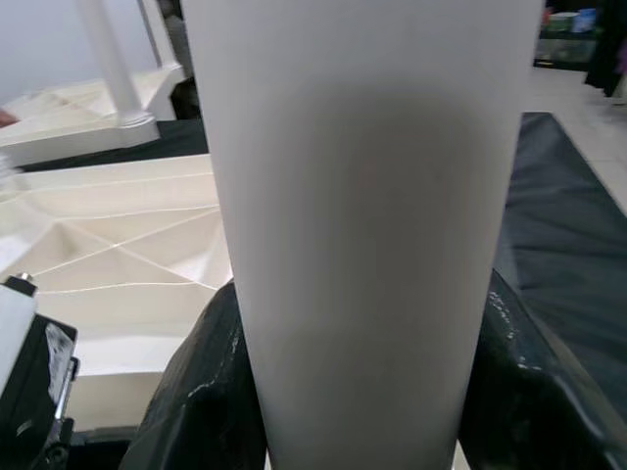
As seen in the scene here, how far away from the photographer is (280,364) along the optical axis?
59 millimetres

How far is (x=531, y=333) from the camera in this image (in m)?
0.059

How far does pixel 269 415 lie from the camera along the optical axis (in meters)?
0.065

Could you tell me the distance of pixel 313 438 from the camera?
0.204ft

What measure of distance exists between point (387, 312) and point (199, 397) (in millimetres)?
29

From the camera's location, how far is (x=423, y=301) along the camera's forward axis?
0.175 feet

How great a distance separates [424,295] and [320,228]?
0.017 m

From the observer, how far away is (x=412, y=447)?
6.2 centimetres

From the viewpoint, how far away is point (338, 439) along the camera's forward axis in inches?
2.40

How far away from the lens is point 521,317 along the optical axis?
0.204 ft

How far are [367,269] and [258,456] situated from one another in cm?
3.9

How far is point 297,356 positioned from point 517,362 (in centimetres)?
3.1

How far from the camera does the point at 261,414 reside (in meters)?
0.066

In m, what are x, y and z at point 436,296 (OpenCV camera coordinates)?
(0.017, 0.009, 0.053)

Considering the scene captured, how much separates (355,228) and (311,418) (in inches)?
1.23

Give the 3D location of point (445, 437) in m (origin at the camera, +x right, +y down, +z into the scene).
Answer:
(0.022, 0.034, 0.064)

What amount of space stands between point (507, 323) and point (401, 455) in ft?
0.089

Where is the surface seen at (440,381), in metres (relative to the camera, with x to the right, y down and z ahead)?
(0.019, 0.022, 0.058)
